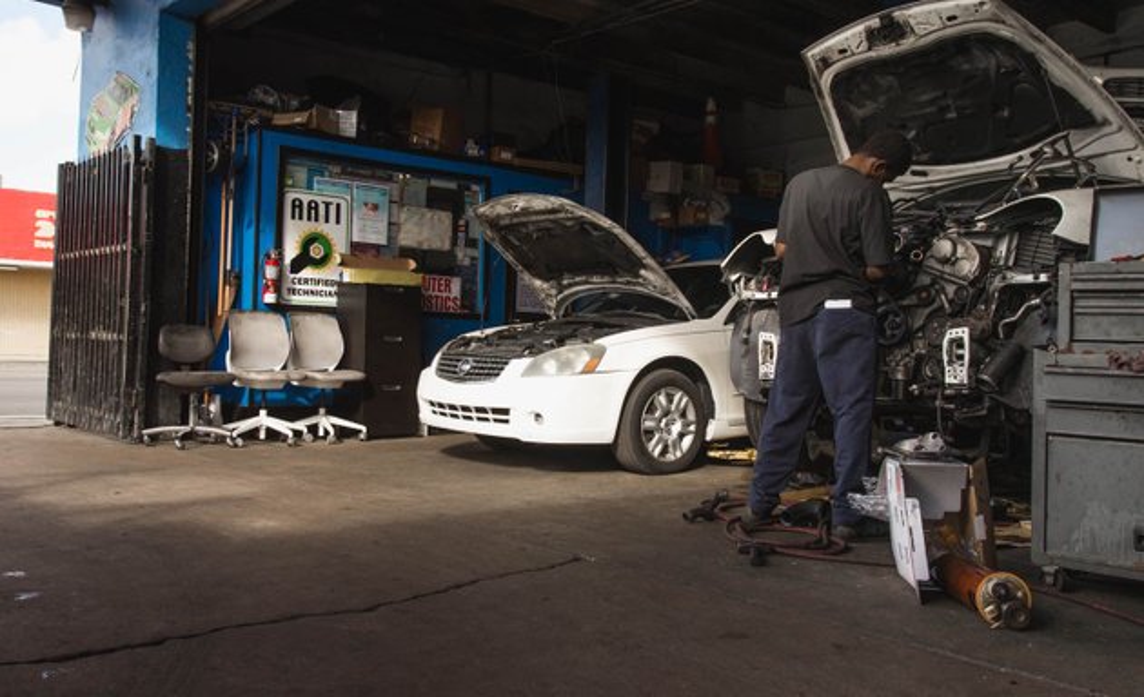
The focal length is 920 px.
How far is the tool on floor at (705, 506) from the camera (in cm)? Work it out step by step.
Endpoints: (683, 520), (730, 493)
Real size ≈ 28.4 cm
Size in pixels = √((730 - 683)² + (520 - 493)²) = 54 px
Distance from the camera = focal length × real size / size in pixels = 920 × 28.4 / 54 = 483.9 cm
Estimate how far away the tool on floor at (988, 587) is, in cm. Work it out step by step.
Endpoints: (933, 575), (1033, 610)
Real size ≈ 35.8 cm
Size in pixels = √((1033 - 933)² + (610 - 575)²) = 106 px
Distance from the camera = focal length × real size / size in pixels = 920 × 35.8 / 106 = 310.7 cm
